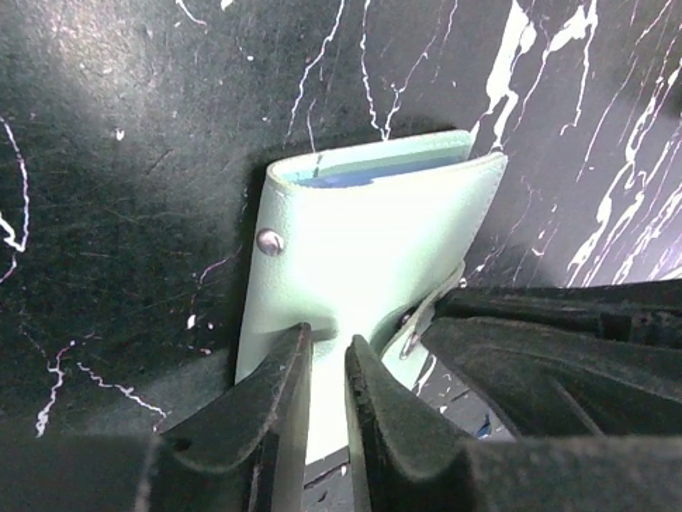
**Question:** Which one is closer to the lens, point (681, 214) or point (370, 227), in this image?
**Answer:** point (370, 227)

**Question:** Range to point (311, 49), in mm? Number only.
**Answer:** 113

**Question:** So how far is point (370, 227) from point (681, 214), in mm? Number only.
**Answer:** 380

